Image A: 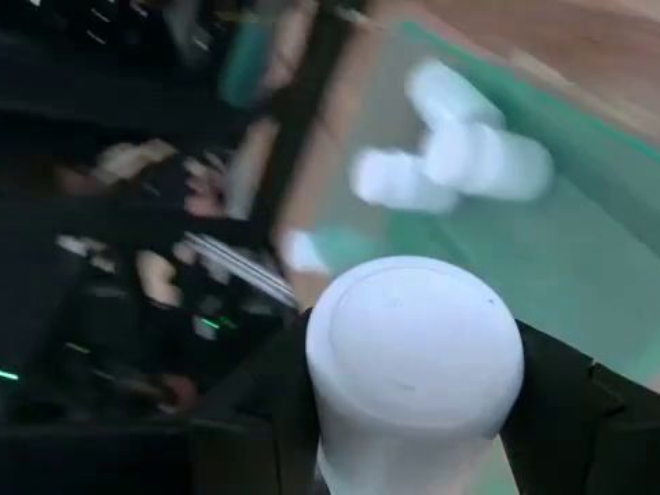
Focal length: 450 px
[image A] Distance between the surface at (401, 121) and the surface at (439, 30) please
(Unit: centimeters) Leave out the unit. 7.8
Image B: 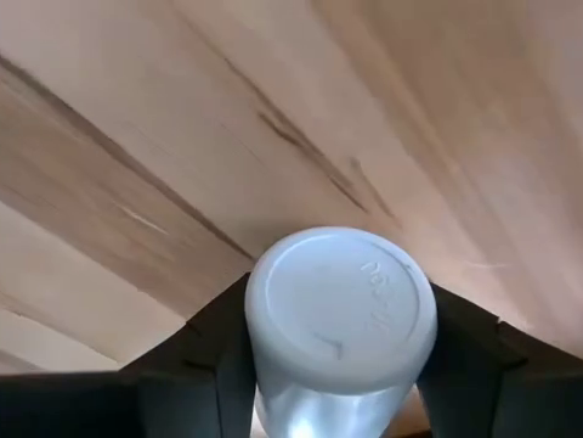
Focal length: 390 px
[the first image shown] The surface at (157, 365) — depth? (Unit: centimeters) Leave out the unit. 73.4
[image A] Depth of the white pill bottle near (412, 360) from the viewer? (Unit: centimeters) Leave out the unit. 7.6
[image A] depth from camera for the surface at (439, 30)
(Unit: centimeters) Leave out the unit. 35.4
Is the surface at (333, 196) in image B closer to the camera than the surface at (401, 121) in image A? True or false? true
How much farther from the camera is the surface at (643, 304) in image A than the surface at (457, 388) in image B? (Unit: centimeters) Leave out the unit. 13.8
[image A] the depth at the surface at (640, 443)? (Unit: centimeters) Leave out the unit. 4.9
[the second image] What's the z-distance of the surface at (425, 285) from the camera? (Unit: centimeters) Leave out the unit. 8.3
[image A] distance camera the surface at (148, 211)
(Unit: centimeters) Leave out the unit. 54.6
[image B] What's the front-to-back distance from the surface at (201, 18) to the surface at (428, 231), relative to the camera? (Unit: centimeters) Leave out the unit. 3.4
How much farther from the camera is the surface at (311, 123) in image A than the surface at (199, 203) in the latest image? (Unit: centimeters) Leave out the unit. 42.4
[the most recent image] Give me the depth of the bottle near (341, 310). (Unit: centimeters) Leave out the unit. 7.8
